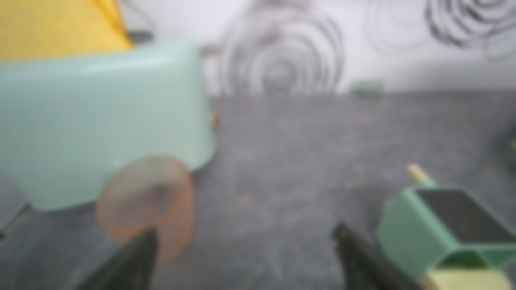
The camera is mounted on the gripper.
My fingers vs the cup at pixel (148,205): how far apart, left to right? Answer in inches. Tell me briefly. It's 4.2 in left.
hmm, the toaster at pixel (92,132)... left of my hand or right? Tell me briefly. From what I can see, left.
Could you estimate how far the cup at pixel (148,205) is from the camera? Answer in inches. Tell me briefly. That's 8.3 in.
